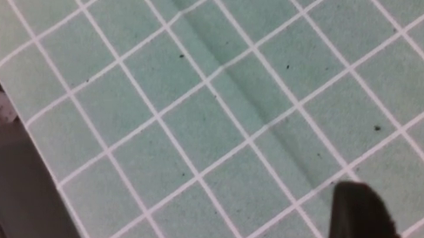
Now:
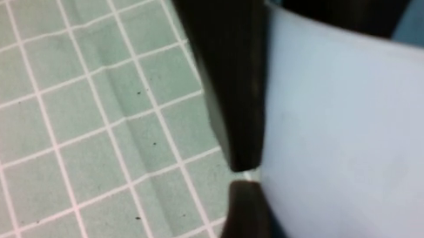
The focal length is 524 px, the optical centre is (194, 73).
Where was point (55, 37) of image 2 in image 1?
out of view
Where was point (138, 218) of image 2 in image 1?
[182, 56]
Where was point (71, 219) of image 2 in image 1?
[118, 71]
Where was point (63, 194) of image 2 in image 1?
[103, 51]
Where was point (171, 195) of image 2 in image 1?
[210, 27]
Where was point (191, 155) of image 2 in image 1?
out of view
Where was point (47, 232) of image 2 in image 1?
[98, 88]
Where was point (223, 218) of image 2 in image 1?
[266, 36]
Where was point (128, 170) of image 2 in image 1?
[160, 13]
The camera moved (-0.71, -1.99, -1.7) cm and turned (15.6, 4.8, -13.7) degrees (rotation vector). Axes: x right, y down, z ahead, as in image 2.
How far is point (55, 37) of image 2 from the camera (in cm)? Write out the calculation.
Match in image 1: out of view, so can't triangulate
Depth: about 40.4 cm
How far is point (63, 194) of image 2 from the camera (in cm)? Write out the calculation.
Match in image 1: (103, 51)
Lens distortion: small
Without the rotation = (103, 51) rotated by (-15.6, -4.8, 13.7) degrees = (46, 168)
Shift in y = 168 - 194 = -26 px
Pixels from centre = 168 - 73 = 95 px
Depth = (focal length * move down - pixels from centre * move ahead) / shift = (524 * (-1.99) - 95 * (-1.7)) / (-26) = (-1042.76 - (-161.5)) / (-26) = -881.26 / (-26) = 33.9 cm
